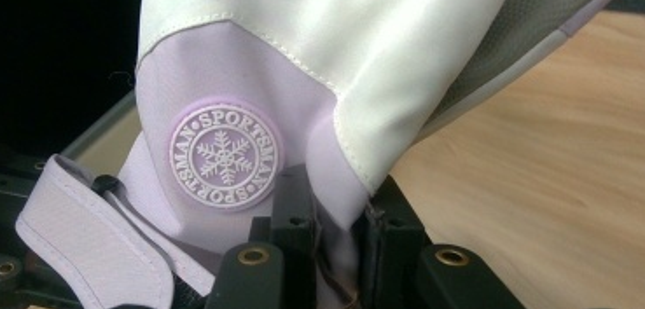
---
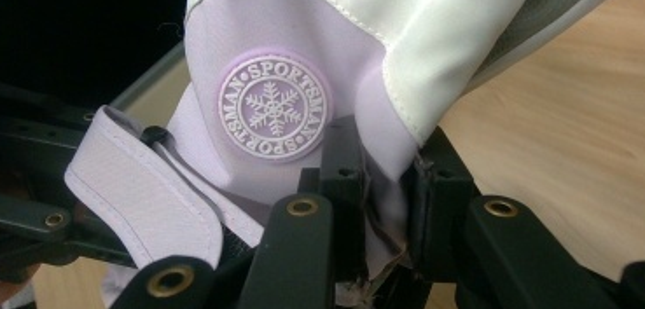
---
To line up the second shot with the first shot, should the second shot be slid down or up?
down
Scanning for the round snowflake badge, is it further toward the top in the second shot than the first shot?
yes
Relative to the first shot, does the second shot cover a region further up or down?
down
